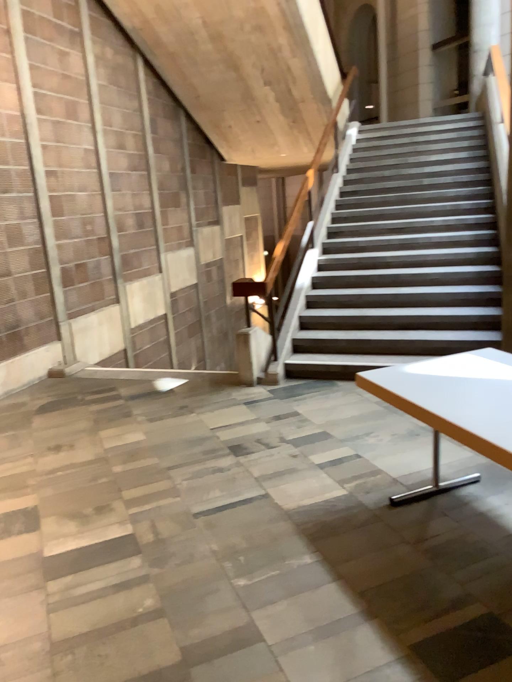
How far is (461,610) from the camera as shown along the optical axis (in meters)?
2.20

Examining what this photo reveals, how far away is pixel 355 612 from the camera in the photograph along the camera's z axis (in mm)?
2234

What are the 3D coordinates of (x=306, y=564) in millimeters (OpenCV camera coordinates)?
(234, 1045, 2541)

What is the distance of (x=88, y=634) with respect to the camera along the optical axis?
223 centimetres

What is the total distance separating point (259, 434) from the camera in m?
4.00

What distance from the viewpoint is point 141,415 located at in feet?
14.7

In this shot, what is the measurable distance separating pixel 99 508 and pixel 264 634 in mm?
1348

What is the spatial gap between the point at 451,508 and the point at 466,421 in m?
0.89

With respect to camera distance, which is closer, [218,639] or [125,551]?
[218,639]

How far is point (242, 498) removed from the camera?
3.15m

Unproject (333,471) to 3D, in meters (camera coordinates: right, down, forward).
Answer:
(0.47, 0.83, 3.39)

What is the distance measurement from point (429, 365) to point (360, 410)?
4.75 feet

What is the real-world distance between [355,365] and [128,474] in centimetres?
226

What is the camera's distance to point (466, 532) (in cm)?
269

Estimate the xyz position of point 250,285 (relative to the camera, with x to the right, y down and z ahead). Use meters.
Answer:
(-0.04, -0.43, 4.98)

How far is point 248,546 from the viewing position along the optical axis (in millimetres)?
2709

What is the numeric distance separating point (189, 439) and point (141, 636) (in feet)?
6.05

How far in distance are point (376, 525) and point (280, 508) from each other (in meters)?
0.51

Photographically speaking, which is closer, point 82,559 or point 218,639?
point 218,639

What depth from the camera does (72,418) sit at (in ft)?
14.8
